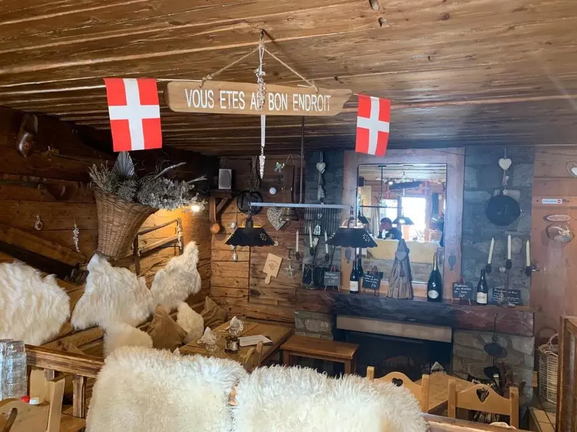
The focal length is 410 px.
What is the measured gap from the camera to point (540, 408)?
3564 millimetres

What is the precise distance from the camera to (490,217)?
12.3 ft

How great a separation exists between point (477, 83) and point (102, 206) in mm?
2794

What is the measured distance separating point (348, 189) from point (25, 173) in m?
2.80

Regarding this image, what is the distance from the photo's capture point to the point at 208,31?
4.85ft

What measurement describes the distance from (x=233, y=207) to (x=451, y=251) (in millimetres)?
2491

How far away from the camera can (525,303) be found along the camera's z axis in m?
3.68

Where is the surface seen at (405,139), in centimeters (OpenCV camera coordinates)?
(102, -67, 356)

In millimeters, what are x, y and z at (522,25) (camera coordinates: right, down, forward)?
(796, -650, 1387)

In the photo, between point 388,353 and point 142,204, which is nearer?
point 142,204

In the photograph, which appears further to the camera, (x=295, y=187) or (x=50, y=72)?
(x=295, y=187)

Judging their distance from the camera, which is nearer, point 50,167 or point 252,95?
point 252,95

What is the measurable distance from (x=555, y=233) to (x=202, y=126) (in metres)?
3.56

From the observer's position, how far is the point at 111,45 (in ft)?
5.41

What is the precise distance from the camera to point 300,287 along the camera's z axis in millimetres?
4285

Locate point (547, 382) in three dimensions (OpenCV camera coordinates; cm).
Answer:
(236, 152, 371)

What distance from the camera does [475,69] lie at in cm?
181

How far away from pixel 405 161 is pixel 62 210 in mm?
3056

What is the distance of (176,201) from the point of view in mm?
3393

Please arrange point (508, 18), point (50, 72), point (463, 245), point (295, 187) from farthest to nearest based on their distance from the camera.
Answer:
1. point (295, 187)
2. point (463, 245)
3. point (50, 72)
4. point (508, 18)

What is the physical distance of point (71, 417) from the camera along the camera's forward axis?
2.24 metres

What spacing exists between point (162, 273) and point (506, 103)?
3364mm

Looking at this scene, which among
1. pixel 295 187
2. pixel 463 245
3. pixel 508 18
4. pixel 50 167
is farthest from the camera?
pixel 295 187
